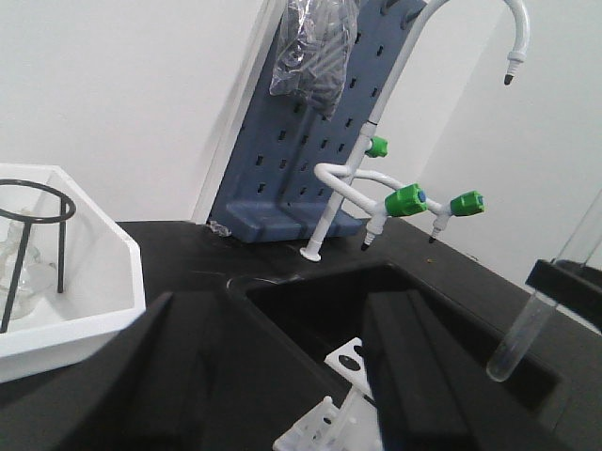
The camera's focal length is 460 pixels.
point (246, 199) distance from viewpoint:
875 mm.
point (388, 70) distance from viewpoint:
1002 mm.
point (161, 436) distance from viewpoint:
69 mm.
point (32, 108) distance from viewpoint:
559 mm.
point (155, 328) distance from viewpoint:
92 mm.
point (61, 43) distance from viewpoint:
547 mm.
